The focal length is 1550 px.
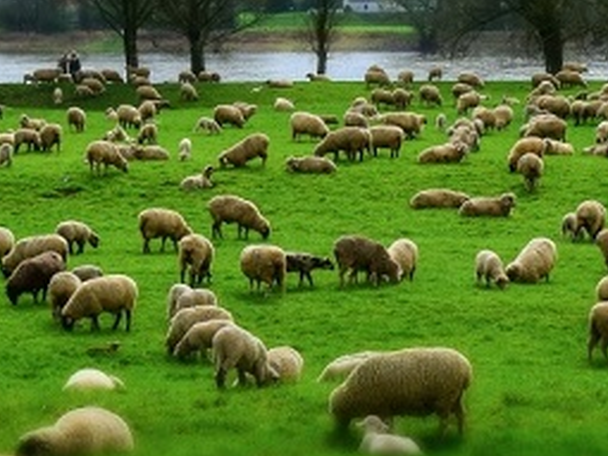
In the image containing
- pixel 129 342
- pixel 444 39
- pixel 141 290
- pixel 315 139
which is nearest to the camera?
pixel 129 342

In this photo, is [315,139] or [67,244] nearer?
[67,244]

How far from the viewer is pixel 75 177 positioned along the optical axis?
3313 cm

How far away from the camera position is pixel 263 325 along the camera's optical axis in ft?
68.3

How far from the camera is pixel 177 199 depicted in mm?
31385

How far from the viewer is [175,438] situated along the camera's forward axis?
1328 cm

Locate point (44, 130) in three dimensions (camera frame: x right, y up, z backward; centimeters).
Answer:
(-638, 240, -3779)

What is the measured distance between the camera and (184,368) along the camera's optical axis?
1787 centimetres

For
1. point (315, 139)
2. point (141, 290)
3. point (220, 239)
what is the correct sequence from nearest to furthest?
point (141, 290)
point (220, 239)
point (315, 139)

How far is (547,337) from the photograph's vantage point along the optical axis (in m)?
20.0

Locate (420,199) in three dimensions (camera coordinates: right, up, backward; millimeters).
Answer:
(2335, 574, -31048)

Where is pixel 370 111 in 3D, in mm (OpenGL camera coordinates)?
(1831, 3210, -42522)

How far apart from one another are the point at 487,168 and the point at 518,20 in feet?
103

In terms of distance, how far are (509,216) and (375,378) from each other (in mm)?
17083

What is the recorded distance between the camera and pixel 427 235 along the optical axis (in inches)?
1112

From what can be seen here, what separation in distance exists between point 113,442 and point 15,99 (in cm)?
4021

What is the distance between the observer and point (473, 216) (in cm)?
3000

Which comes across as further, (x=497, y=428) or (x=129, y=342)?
(x=129, y=342)

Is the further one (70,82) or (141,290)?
(70,82)

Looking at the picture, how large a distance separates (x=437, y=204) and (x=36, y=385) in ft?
49.9

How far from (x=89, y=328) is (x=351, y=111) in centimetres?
2066

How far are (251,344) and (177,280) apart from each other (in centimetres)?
735

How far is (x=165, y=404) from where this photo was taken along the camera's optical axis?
15.0 metres
